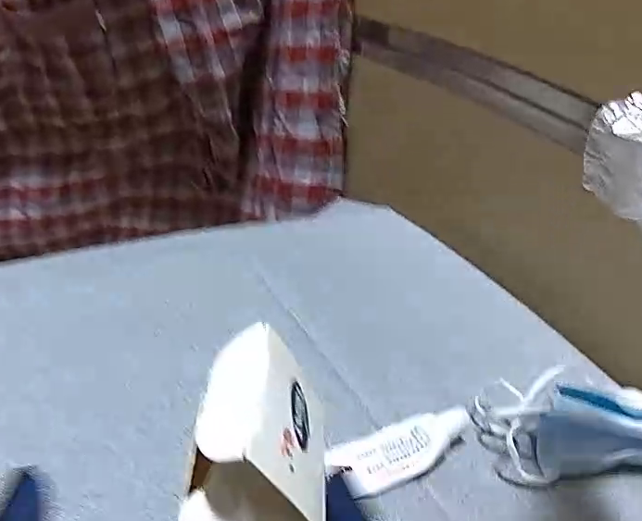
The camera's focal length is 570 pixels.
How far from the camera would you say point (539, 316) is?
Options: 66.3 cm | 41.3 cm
41.3 cm
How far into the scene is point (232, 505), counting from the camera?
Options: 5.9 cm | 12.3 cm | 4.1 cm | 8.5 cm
8.5 cm
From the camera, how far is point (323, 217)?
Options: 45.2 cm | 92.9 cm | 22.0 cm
45.2 cm
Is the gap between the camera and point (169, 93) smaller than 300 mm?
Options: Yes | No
No
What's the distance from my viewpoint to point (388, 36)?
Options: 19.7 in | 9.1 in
19.7 in
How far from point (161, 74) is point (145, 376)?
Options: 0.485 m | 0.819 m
0.485 m
